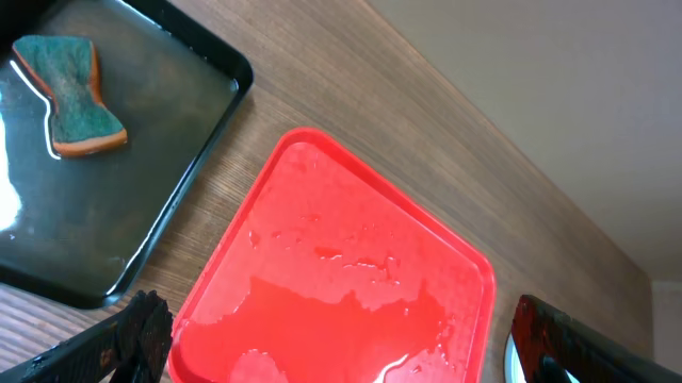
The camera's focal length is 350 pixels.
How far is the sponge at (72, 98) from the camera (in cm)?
27.1
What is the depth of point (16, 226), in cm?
26.5
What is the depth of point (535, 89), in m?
0.551
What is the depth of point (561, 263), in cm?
69.4
